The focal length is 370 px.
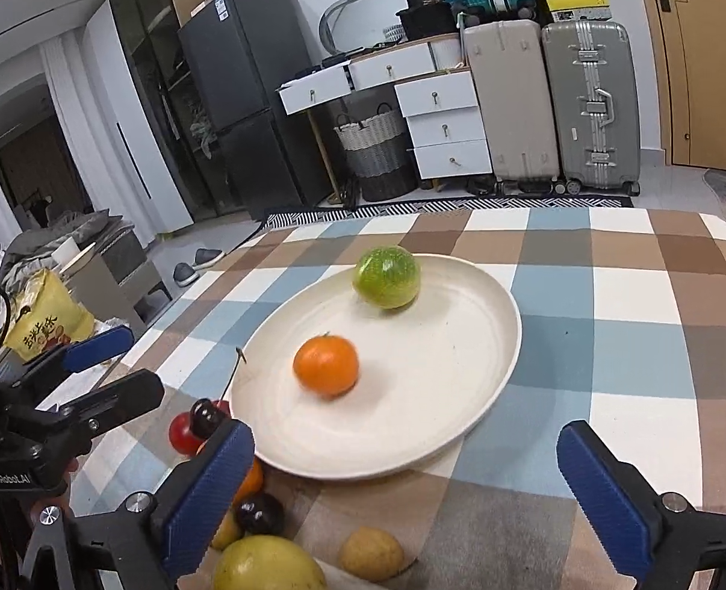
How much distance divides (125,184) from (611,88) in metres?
4.231

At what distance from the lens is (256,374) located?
0.298m

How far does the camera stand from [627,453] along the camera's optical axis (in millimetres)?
155

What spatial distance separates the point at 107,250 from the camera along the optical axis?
1647 millimetres

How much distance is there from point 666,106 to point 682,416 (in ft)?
7.457

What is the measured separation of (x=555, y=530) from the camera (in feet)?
0.459

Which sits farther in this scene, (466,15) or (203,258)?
(203,258)

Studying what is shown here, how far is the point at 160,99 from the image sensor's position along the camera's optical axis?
8.437 feet

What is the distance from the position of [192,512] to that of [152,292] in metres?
2.292

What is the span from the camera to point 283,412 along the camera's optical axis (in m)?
0.271

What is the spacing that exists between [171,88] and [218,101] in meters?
0.764

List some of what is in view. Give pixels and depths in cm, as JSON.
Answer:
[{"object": "small brown fruit", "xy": [371, 552], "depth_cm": 14.4}, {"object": "green fruit", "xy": [388, 276], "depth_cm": 29.9}, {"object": "long stem", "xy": [207, 416], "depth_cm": 22.2}, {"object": "dark plum", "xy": [259, 513], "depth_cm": 18.3}, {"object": "mandarin", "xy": [327, 365], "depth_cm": 25.1}, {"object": "yellow-green fruit", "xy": [268, 583], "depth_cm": 12.4}]

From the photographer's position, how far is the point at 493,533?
153mm

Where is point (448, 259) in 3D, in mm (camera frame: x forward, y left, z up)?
(321, -76, 32)

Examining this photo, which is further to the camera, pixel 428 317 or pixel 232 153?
pixel 232 153

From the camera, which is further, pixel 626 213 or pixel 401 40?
pixel 401 40

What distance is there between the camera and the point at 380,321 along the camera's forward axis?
12.82 inches

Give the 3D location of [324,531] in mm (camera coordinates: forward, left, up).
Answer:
(185, 27, -138)
